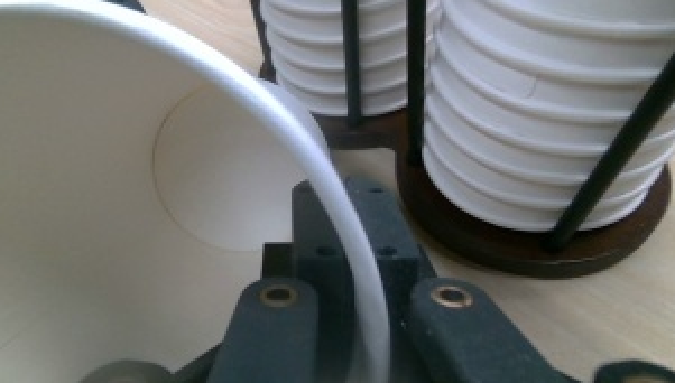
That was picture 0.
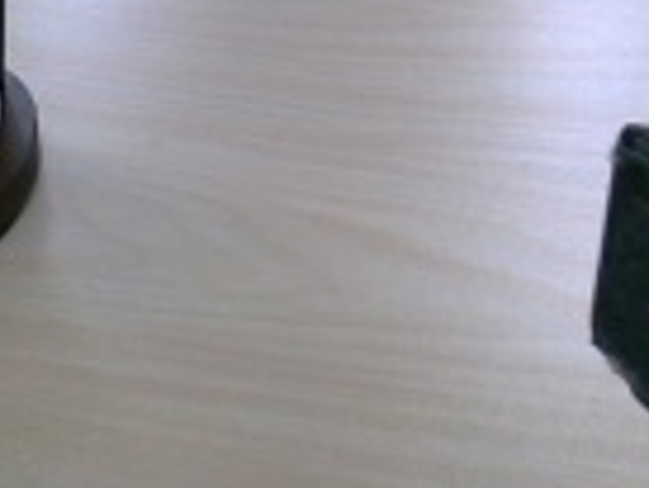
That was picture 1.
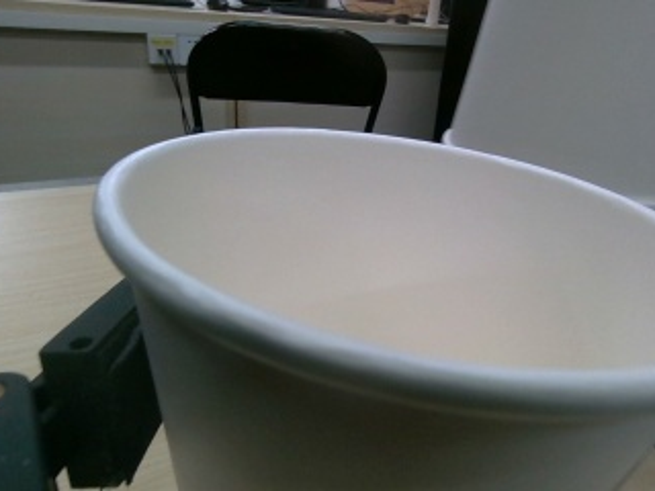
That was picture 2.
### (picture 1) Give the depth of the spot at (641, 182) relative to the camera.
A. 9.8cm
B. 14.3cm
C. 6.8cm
A

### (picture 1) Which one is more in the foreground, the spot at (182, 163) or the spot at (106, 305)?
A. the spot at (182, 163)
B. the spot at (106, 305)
B

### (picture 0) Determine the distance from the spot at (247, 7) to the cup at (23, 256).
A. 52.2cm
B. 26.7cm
B

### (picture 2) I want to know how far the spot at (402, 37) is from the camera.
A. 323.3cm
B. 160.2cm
B

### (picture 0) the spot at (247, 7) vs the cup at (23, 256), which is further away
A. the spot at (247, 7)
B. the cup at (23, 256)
A

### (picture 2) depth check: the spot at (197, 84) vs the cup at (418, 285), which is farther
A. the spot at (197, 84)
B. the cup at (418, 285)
A

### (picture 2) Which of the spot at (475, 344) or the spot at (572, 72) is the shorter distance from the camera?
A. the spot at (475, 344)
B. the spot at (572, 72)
A

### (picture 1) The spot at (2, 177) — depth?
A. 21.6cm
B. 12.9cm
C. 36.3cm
A

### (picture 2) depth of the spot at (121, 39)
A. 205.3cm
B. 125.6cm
B

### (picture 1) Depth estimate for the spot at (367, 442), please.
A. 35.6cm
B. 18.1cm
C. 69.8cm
B

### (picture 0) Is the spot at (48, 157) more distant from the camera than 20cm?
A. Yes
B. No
B

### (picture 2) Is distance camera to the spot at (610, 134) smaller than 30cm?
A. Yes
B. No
A

